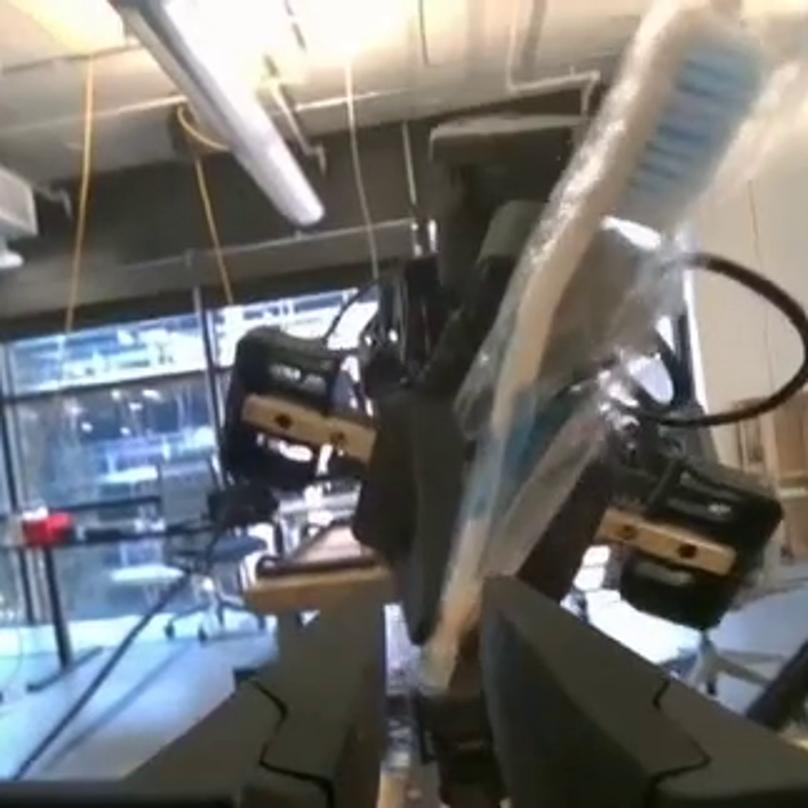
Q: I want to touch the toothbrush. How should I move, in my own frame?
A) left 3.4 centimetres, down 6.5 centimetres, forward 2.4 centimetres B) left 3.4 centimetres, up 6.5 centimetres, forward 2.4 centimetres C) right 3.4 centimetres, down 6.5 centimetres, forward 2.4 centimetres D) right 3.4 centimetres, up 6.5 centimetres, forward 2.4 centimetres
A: D) right 3.4 centimetres, up 6.5 centimetres, forward 2.4 centimetres
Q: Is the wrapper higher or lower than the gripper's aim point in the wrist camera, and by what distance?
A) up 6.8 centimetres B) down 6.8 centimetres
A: A) up 6.8 centimetres
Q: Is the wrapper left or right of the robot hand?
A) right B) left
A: A) right
